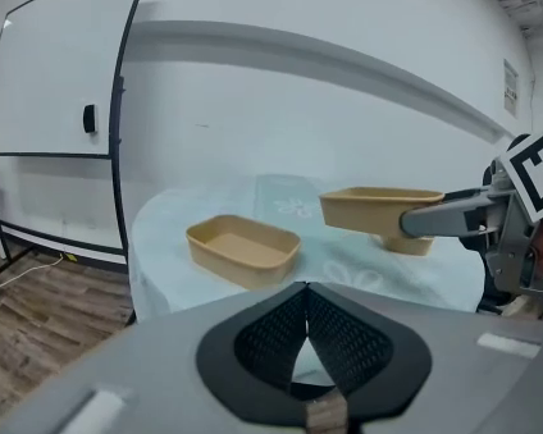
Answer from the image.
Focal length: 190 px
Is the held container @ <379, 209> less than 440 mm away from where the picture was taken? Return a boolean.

True

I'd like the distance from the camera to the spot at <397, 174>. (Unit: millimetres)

About 1136 mm.

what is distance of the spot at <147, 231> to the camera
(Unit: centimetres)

About 37.9 cm.

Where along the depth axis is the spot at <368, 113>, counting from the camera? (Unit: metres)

About 0.973 m.

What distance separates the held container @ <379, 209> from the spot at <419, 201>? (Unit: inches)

About 2.0 in.

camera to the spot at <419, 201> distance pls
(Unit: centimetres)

About 17.7 cm.

